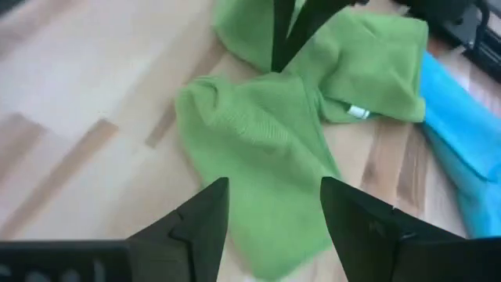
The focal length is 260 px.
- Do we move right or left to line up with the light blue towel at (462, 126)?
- right
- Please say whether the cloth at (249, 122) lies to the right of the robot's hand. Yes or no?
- no
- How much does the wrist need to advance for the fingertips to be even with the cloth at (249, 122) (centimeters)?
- 8.5 centimeters
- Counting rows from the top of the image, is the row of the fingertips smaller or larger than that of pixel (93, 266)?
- smaller
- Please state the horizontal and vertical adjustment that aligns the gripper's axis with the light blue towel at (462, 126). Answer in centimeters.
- 24.4 centimeters right, 3.4 centimeters down
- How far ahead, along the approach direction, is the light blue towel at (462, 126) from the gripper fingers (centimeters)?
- 19.6 centimeters
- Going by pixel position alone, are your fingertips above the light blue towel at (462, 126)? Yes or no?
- no
